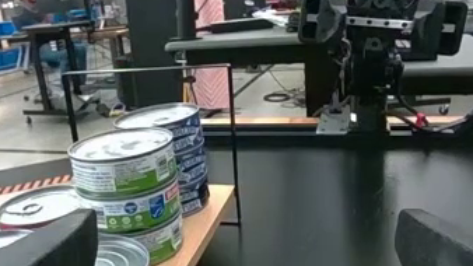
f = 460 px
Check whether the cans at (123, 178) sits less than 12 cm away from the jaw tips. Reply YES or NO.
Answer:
NO.
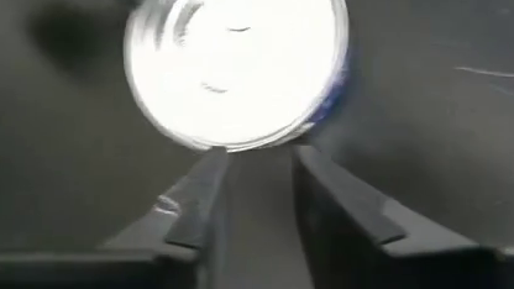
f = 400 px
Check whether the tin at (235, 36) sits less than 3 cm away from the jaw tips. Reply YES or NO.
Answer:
NO.
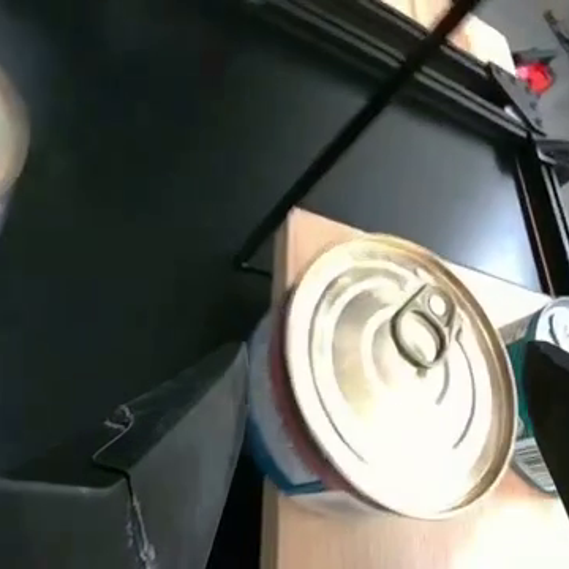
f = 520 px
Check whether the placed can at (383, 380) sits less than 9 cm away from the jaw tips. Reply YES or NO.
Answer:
YES.
